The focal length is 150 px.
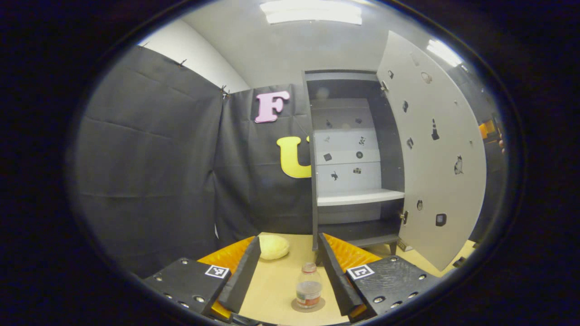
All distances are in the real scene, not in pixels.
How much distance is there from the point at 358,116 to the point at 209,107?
1211 millimetres

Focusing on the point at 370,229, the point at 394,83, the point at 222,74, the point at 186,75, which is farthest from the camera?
the point at 222,74

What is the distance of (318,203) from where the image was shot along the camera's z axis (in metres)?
0.51

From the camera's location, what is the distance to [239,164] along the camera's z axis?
104.4 centimetres

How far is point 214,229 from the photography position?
918 millimetres

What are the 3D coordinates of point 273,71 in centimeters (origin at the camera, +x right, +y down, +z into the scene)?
(-27.7, -189.1, 208.6)

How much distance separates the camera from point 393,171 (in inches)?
22.37

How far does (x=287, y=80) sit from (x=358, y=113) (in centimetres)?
215.5

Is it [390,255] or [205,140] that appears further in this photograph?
[205,140]

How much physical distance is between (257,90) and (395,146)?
126.1cm

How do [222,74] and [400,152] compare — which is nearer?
[400,152]

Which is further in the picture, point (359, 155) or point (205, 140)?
point (205, 140)

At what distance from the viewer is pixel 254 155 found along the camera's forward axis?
104.6 centimetres

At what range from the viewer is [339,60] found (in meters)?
1.66

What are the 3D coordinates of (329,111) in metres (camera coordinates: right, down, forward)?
(0.258, -0.391, 0.857)

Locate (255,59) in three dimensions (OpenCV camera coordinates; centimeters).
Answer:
(-56.4, -197.2, 175.1)

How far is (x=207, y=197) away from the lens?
94.6 centimetres

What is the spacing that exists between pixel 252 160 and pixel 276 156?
0.19m

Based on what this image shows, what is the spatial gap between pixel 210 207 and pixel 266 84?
2.65 meters

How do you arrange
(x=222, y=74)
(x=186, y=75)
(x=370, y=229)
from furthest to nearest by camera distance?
1. (x=222, y=74)
2. (x=186, y=75)
3. (x=370, y=229)

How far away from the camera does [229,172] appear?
41.08 inches

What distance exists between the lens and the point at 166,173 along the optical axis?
25.45 inches

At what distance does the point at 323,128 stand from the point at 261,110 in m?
0.59
